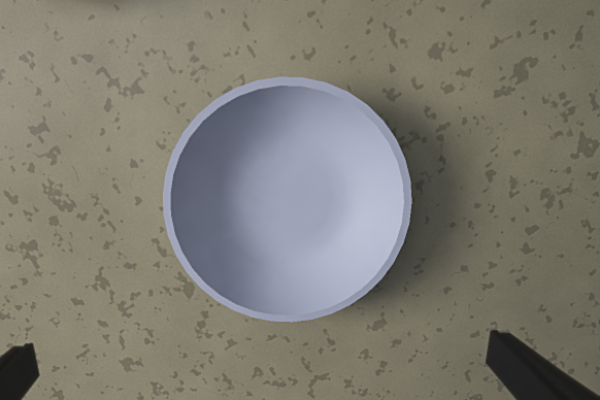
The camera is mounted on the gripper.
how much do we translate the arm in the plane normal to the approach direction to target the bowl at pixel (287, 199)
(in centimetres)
1.1 right and 1.0 up
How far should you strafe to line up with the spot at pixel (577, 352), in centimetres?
15.1 right
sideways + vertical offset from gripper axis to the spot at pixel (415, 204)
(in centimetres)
6.8 right and 0.7 up
